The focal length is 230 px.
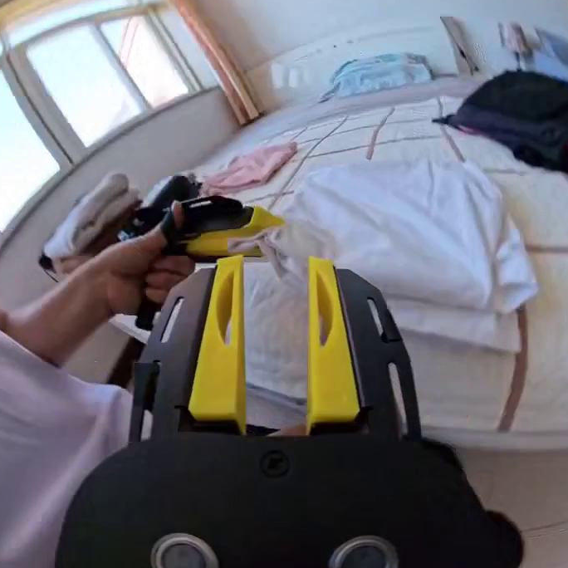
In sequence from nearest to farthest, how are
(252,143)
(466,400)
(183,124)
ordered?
1. (466,400)
2. (252,143)
3. (183,124)

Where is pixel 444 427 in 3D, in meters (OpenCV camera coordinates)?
(0.163, 0.142, 0.176)

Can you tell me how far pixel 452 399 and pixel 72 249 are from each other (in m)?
0.893

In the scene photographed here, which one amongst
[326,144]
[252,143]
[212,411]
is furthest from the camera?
[252,143]

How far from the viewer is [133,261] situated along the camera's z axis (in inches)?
7.62

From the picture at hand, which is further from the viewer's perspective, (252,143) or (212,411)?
(252,143)

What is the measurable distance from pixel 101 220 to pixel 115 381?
136.0 centimetres

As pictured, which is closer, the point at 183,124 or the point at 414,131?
the point at 414,131

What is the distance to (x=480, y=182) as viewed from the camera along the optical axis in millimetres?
263

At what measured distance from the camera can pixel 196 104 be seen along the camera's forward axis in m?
1.639

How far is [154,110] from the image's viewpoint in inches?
55.58

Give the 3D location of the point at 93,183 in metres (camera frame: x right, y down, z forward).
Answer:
(-1.215, -0.654, 1.119)

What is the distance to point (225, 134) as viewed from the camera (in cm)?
189.8

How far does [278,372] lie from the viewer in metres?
0.294

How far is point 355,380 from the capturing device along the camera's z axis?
0.222 ft

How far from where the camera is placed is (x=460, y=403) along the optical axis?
0.170 metres

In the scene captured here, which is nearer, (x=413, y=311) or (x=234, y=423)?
(x=234, y=423)

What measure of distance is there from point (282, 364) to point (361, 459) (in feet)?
0.830

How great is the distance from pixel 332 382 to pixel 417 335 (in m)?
0.169

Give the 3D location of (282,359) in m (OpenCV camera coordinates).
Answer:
(-0.002, 0.096, 0.287)

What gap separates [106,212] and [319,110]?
135.0 centimetres

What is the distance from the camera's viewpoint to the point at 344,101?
1201 millimetres

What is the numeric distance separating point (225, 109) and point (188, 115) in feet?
1.464
